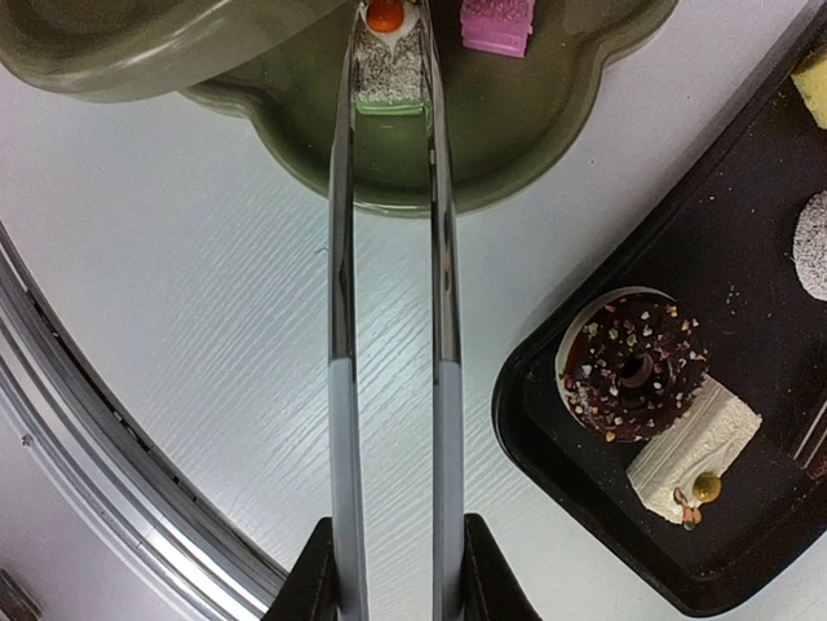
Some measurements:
Pushed sideways the long way to the frame's border, which border does the chocolate doughnut at 633,356 hit, right or left? left
Would lifting the chocolate doughnut at 633,356 straight up in the picture leave it on the left side of the image? no
Using top-left origin pixel coordinates, which of the chocolate doughnut at 633,356 or the small cake at 498,26 has the maximum vertical coordinate? the chocolate doughnut
Which is nearer to bumping into the top border of the picture: the chocolate doughnut at 633,356 or the small cake at 498,26? the small cake
